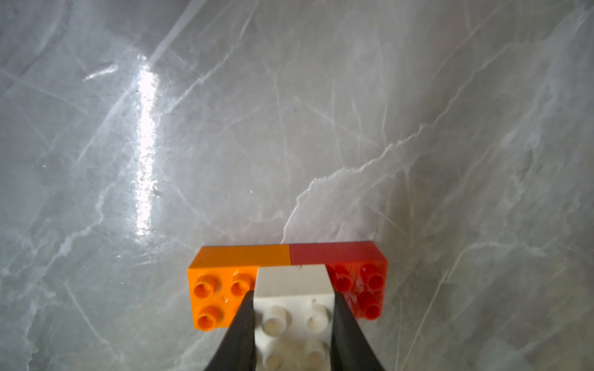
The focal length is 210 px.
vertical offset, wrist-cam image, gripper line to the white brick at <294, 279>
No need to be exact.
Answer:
up by 13 mm
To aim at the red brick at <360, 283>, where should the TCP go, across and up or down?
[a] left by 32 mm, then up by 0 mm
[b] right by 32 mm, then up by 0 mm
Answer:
[b]
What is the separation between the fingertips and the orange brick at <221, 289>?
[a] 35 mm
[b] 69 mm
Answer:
[a]
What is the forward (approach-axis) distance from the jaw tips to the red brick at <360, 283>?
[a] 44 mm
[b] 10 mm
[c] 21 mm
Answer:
[b]
